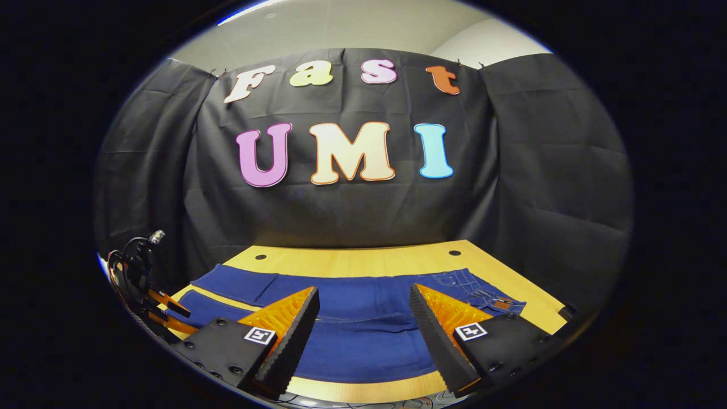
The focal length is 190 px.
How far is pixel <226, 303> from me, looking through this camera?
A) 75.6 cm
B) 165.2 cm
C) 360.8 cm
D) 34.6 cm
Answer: D) 34.6 cm
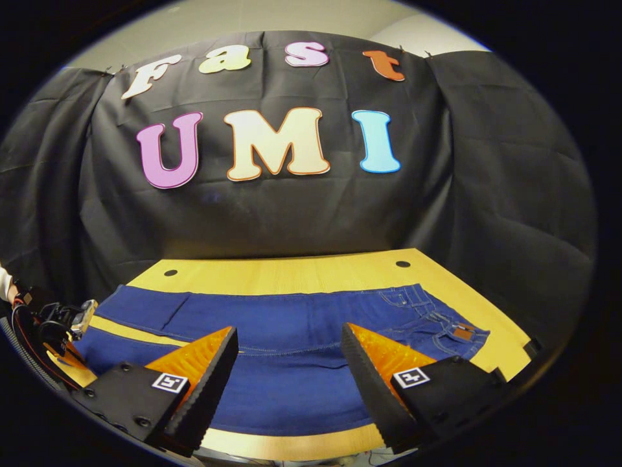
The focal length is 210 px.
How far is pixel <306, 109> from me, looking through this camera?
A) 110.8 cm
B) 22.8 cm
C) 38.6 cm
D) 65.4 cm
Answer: D) 65.4 cm
